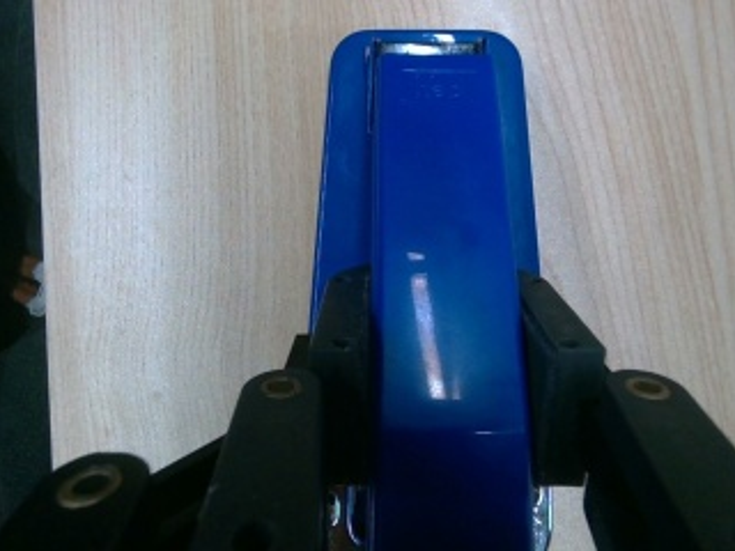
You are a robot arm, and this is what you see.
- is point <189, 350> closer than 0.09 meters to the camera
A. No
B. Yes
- A
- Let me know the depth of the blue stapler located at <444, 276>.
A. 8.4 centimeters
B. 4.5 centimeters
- A
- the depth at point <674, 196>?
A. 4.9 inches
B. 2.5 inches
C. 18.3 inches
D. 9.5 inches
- A
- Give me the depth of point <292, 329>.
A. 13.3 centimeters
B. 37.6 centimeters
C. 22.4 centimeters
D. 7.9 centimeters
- A
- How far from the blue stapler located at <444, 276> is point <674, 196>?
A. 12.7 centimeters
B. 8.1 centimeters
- B
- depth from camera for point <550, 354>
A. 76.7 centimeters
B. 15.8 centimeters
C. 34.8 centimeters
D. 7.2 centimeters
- D
